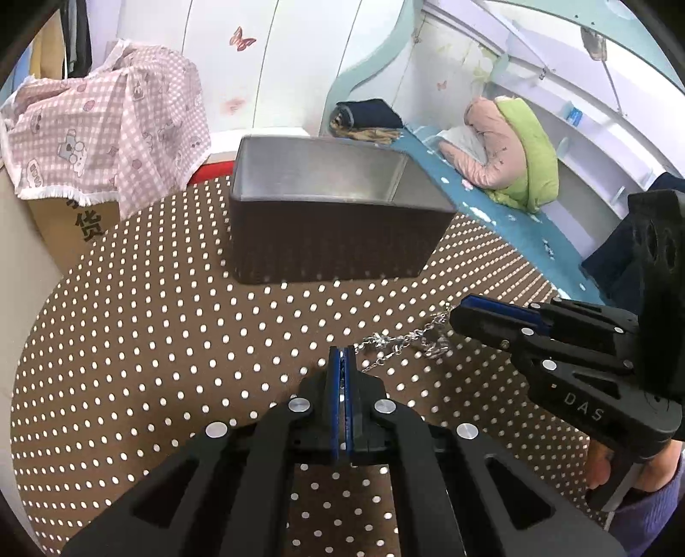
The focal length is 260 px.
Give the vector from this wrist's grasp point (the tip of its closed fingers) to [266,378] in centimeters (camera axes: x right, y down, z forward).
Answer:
(-4.2, 1.5, 0.3)

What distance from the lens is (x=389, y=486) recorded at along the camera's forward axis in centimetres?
10.9

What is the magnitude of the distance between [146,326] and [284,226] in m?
0.108

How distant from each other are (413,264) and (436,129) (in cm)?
175.1

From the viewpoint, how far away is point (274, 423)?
0.228 ft

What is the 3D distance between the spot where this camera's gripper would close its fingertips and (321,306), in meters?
0.050

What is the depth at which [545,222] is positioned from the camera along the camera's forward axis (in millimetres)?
1208

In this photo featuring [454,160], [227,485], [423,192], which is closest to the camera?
[227,485]

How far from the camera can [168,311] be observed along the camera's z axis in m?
0.142

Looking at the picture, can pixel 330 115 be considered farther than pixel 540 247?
Yes

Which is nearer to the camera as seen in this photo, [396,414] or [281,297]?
[396,414]

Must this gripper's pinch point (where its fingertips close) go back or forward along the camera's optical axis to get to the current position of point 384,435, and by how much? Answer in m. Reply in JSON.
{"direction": "back", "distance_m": 0.061}

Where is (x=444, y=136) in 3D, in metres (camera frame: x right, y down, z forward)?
(0.563, -0.846, 1.233)

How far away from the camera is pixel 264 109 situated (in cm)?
109.1

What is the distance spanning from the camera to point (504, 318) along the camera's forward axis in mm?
122

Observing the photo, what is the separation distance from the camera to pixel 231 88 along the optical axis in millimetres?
924

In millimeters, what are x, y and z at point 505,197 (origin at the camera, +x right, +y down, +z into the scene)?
(831, -459, 1122)

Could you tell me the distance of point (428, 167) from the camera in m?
1.144

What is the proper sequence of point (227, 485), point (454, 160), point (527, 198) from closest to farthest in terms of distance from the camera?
point (227, 485), point (527, 198), point (454, 160)

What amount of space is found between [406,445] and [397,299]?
136mm

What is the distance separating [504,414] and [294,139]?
258mm

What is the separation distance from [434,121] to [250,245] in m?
1.867

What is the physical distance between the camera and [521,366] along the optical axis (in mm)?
97

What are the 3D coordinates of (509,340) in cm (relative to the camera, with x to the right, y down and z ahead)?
(8.4, 2.7, 11.4)

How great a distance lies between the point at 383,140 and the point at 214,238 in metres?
1.256

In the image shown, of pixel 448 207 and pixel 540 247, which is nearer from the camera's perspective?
pixel 448 207

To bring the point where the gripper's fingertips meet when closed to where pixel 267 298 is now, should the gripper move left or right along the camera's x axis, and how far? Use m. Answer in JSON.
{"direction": "left", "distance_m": 0.049}
